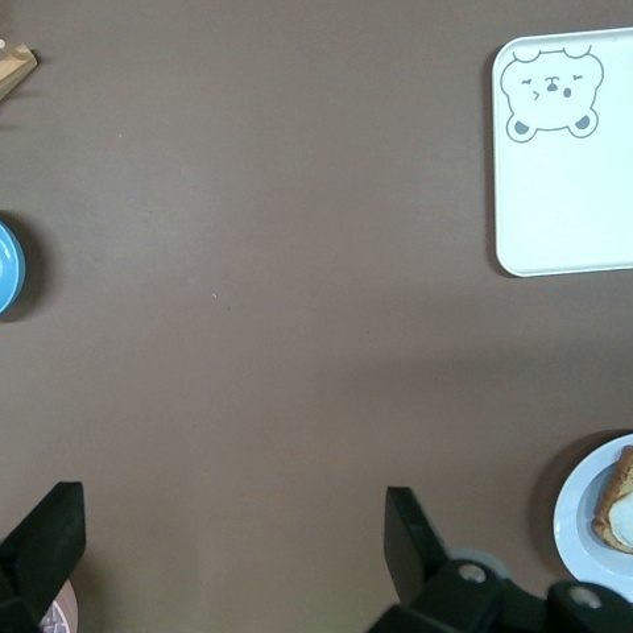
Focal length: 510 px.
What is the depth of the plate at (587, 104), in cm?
57.4
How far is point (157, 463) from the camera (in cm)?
65.0
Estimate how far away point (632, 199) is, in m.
0.59
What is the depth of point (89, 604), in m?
0.68
